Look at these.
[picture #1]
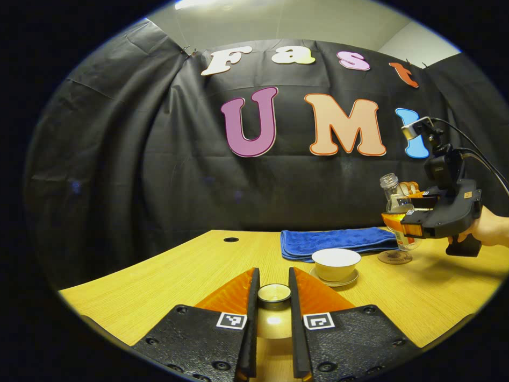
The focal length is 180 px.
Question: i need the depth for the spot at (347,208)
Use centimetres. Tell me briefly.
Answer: Roughly 61.3 cm from the viewpoint.

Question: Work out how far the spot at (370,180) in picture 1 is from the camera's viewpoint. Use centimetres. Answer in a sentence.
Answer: I'd say 58.7 cm.

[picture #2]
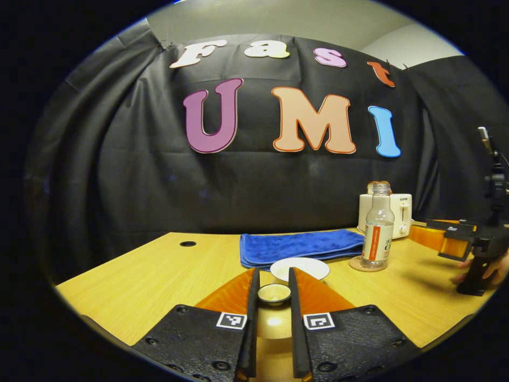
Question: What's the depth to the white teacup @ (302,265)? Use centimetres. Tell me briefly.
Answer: Around 23.4 cm.

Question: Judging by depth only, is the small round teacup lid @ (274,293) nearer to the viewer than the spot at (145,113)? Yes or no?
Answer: Yes

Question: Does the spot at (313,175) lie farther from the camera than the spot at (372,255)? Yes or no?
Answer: Yes

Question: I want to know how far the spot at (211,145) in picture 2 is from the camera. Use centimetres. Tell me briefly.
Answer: Around 60.6 cm.

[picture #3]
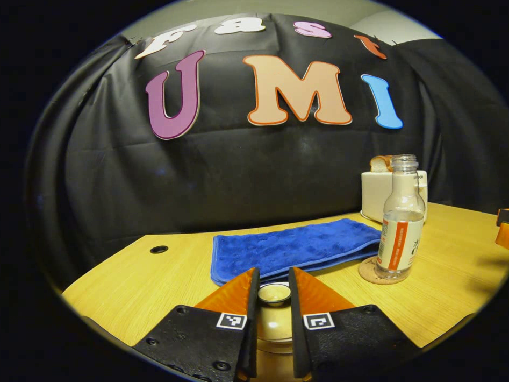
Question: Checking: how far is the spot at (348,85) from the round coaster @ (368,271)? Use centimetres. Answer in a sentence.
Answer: It's about 68.0 cm.

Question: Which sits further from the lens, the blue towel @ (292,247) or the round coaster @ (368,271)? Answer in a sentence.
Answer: The blue towel is the more distant one.

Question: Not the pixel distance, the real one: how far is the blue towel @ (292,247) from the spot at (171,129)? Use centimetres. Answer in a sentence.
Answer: My estimate is 49.3 cm.

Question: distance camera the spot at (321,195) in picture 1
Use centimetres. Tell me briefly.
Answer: 63.3 cm or so.

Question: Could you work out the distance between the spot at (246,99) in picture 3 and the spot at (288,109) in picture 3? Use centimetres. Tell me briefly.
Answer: Roughly 13.3 cm.

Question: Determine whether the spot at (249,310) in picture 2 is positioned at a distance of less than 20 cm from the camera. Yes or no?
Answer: Yes

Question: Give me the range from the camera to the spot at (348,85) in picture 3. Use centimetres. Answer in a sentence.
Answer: That's 46.1 cm.

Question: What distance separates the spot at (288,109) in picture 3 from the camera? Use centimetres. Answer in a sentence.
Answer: The spot at (288,109) in picture 3 sits about 46.9 cm away.

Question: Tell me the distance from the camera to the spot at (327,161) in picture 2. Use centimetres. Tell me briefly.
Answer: 61.1 cm or so.

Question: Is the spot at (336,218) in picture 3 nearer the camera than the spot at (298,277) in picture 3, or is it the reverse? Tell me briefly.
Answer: Going with the spot at (298,277) in picture 3.

